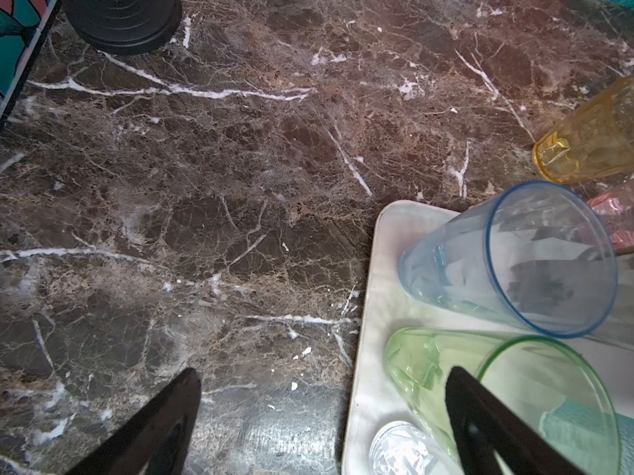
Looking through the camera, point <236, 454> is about 23.6 centimeters away.
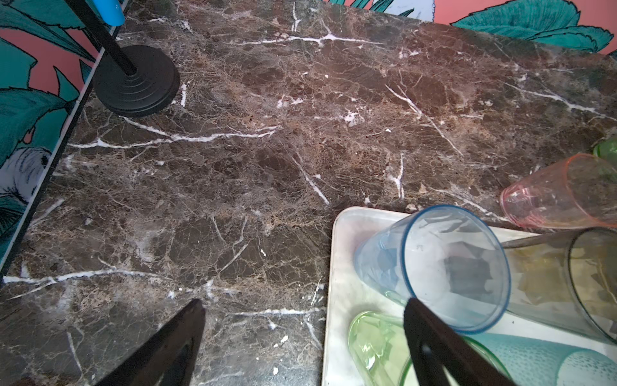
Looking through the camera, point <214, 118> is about 32.8 centimeters away.
